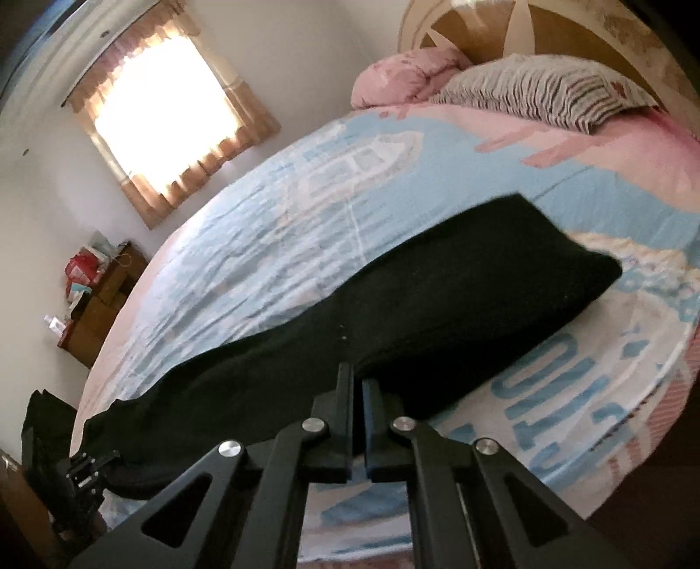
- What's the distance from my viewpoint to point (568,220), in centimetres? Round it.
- around 14 cm
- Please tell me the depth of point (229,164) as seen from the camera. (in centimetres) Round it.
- around 189 cm
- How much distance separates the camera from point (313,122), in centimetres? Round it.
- around 184 cm
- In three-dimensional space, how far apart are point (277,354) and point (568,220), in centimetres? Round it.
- around 24 cm
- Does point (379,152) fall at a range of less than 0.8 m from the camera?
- yes
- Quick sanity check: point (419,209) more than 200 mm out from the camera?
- yes
